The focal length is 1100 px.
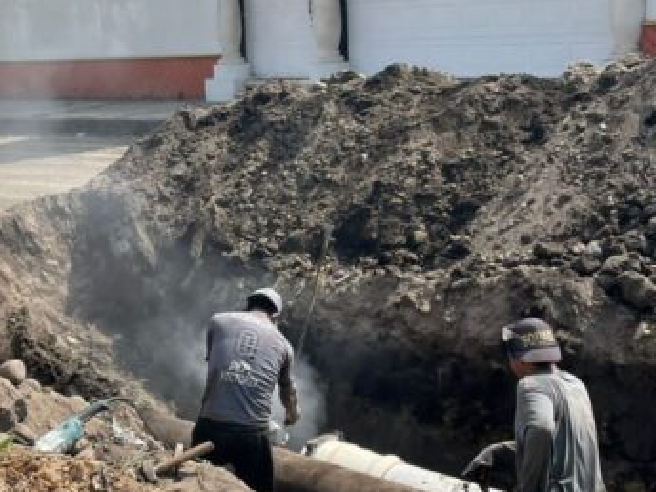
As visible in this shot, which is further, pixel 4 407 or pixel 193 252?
pixel 193 252

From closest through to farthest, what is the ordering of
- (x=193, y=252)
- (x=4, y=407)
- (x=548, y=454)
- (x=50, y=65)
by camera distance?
1. (x=548, y=454)
2. (x=4, y=407)
3. (x=193, y=252)
4. (x=50, y=65)

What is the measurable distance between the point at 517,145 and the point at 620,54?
8417mm

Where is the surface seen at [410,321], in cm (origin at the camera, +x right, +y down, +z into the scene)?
(65, 60, 883)

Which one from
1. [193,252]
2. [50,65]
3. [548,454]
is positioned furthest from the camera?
[50,65]

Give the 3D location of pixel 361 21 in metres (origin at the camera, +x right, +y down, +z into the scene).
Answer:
(0.61, -4.21, 20.79)

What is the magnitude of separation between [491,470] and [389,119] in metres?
5.51

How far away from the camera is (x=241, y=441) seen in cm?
672

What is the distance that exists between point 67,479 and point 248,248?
5841 mm

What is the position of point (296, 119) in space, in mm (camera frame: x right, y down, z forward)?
(-340, -1345, 11654)

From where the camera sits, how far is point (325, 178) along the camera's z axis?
35.0 feet

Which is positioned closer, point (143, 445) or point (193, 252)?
point (143, 445)

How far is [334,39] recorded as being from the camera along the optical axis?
20.8 m

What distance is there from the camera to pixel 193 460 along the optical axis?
622cm

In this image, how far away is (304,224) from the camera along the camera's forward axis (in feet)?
33.7

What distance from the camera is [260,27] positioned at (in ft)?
72.9

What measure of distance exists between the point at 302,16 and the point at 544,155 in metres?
12.3

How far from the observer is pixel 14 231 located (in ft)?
33.7

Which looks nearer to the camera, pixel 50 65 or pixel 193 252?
pixel 193 252

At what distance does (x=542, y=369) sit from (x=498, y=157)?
188 inches

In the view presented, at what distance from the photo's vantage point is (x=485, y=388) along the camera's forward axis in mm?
8633

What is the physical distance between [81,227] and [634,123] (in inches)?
207

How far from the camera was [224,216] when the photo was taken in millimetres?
10595
